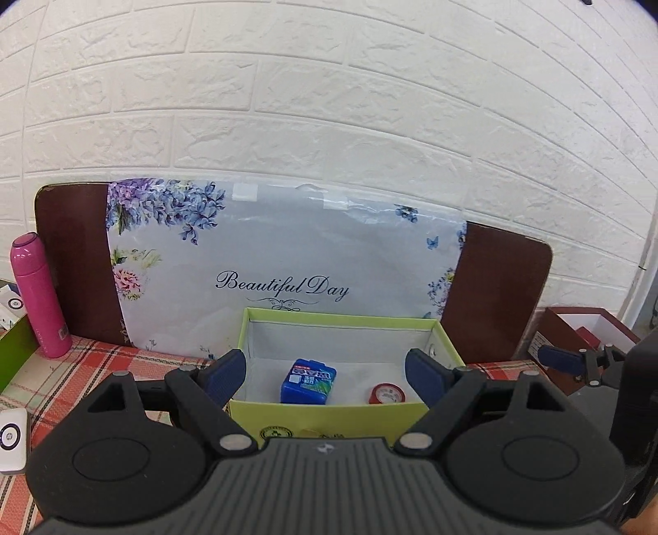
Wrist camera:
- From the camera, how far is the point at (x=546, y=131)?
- 35.2 centimetres
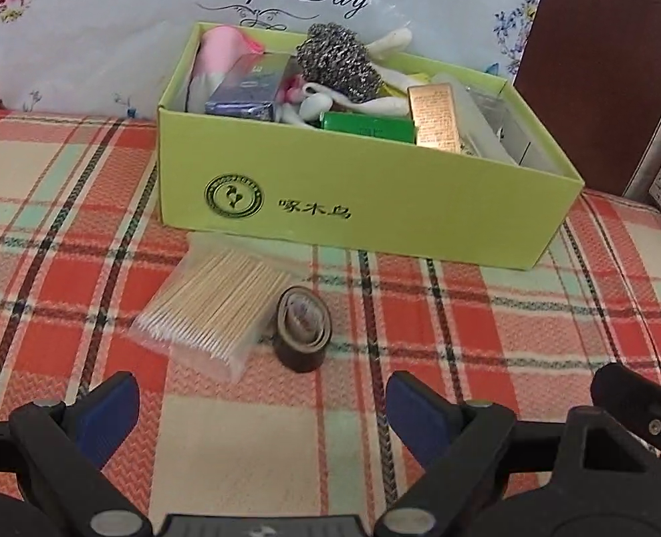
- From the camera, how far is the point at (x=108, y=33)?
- 35.5 centimetres
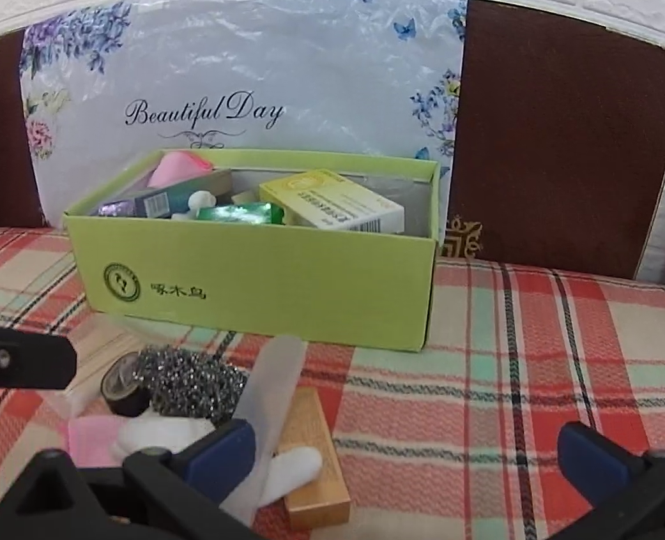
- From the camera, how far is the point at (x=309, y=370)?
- 31.1 centimetres
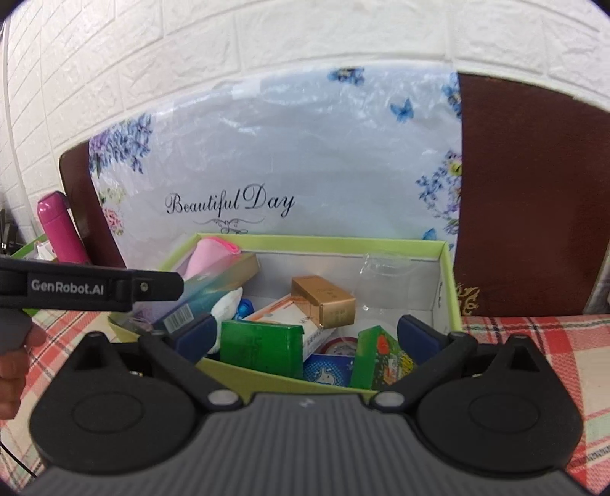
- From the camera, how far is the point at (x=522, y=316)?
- 25.5 centimetres
